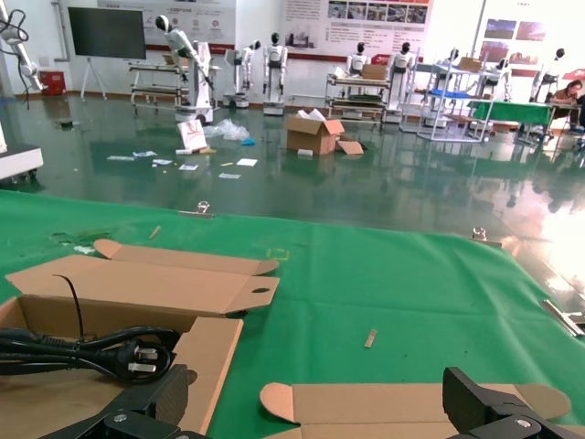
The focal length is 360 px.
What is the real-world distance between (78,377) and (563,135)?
6600 millimetres

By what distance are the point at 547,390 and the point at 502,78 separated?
5.659 meters

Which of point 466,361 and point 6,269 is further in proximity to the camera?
point 6,269

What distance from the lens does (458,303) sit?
0.527m

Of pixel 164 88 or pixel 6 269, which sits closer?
pixel 6 269

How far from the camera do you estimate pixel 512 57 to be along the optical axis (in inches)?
196.11

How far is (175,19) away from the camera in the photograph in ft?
18.715

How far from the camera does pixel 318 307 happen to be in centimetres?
49.8

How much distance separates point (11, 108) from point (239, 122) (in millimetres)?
3262

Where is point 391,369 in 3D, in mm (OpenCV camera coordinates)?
(110, 168, 405)

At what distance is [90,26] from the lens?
5.648 metres

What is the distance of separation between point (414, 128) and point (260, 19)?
2978 mm

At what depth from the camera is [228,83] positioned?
19.462ft

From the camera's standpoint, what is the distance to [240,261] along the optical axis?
59.4 cm

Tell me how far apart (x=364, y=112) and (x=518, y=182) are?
2.702 meters

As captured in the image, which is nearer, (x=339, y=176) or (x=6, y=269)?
(x=6, y=269)

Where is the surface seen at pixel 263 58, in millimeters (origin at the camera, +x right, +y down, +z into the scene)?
(-501, -2652, 5806)

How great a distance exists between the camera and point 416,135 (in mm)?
5221

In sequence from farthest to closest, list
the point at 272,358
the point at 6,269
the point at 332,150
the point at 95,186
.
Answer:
the point at 332,150, the point at 95,186, the point at 6,269, the point at 272,358

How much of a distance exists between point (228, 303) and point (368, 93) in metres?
5.615

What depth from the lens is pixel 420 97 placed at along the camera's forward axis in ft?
17.688

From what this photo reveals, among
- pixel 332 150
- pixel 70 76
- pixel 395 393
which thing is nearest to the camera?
pixel 395 393

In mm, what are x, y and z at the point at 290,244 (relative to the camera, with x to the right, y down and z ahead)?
(-8, 42, 657)
